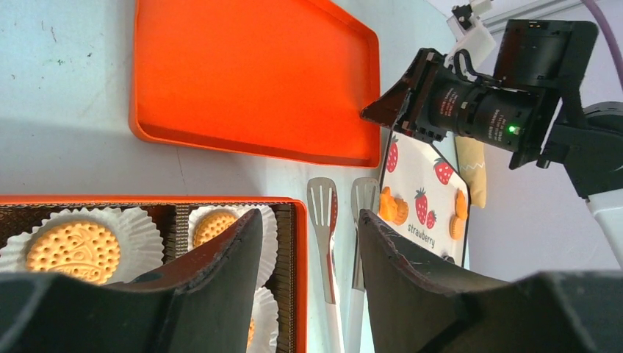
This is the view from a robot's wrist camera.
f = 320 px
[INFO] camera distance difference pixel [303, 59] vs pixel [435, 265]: 0.289 m.
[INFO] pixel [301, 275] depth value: 0.287 m.
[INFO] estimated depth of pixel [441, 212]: 0.621 m.
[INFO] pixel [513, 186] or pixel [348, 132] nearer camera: Pixel [348, 132].
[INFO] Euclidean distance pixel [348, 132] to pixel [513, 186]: 0.502 m.
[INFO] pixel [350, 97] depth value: 0.431 m.
